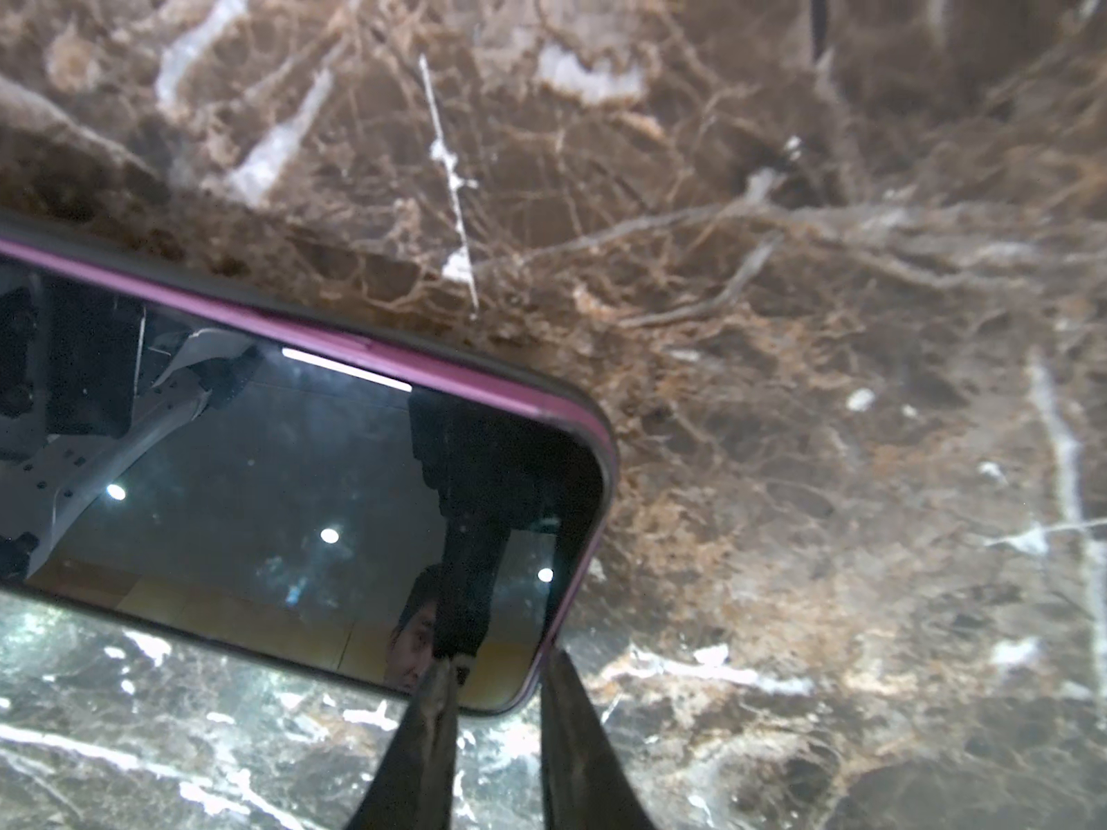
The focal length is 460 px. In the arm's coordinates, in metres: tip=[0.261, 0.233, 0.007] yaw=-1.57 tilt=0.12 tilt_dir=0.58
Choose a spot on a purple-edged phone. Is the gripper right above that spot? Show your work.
Purple-edged phone: at (321, 494)
Going straight down, the gripper lands at: (494, 675)
Offset right in the picture ≈ -0.030 m
Offset up in the picture ≈ 0.039 m
Picture right, in the arm's axes = (cos(yaw), sin(yaw)) = (cos(-1.57), sin(-1.57)) = (0.001, -1.000)
Picture up, in the arm's axes = (-sin(yaw), cos(yaw)) = (1.000, 0.001)
Move = offset right × picture right + offset up × picture up = -0.030 × (0.001, -1.000) + 0.039 × (1.000, 0.001) = (0.039, 0.030) m
Target = tip + move = (0.261, 0.233) + (0.039, 0.030) = (0.300, 0.263) m
Distance to move = √(0.039² + 0.030²) = 0.049 m
Lined up (within 0.02 m)? 0.049 ≥ 0.02, so no
